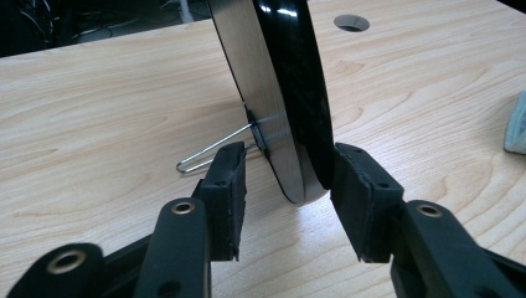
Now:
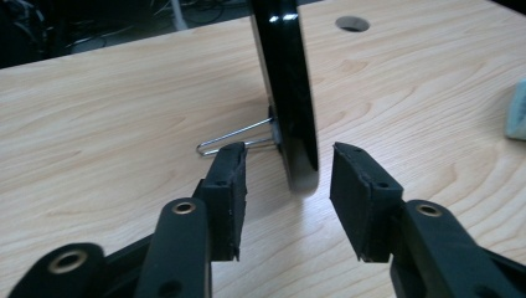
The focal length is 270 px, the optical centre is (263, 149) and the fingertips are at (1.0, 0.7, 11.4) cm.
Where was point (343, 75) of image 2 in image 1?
[336, 77]
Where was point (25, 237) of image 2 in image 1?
out of view
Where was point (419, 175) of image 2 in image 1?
[409, 188]
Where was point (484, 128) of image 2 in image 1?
[481, 139]
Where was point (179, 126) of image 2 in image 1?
[160, 126]
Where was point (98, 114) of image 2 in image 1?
[79, 111]
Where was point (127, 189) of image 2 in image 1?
[99, 191]
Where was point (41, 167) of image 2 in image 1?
[14, 164]
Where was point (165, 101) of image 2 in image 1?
[148, 99]
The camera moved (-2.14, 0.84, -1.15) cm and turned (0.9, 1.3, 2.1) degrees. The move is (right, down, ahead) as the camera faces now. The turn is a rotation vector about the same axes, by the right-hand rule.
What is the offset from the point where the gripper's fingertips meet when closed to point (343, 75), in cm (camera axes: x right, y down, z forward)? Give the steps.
Same point in image 1: (336, 77)
Lens distortion: small
Corrected for the turn = (336, 77) rotated by (-0.9, -1.3, -2.1) degrees = (327, 79)
Parallax in x = 327 - 343 = -16 px
Pixels from centre = 327 - 263 = 64 px
Depth = (focal length × move right - pixels from centre × move ahead) / parallax = (270 × (-2.14) - 64 × (-1.15)) / (-16) = (-577.8 - (-73.6)) / (-16) = -504.2 / (-16) = 31.5 cm
Right of the camera = (x - centre x) × depth / focal length = (343 - 263) × 31.5 / 270 = 9.3 cm
Down from the camera = (y - centre y) × depth / focal length = (75 - 149) × 31.5 / 270 = -8.6 cm
Offset = (right, down, depth) - fingertips = (9.3, -8.6, 31.5) - (1.0, 0.7, 11.4) = (8.3, -9.3, 20.1) cm
Between the fingers? no
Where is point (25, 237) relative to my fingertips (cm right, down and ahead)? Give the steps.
Same point in image 1: out of view, so can't triangulate
Estimated depth ≈ 19.5 cm
Right of the camera = (x - centre x) × depth / focal length = (25 - 263) × 19.5 / 270 = -17.2 cm
Down from the camera = (y - centre y) × depth / focal length = (237 - 149) × 19.5 / 270 = 6.4 cm
Offset = (right, down, depth) - fingertips = (-17.2, 6.4, 19.5) - (1.0, 0.7, 11.4) = (-18.2, 5.7, 8.1) cm
Between the fingers? no
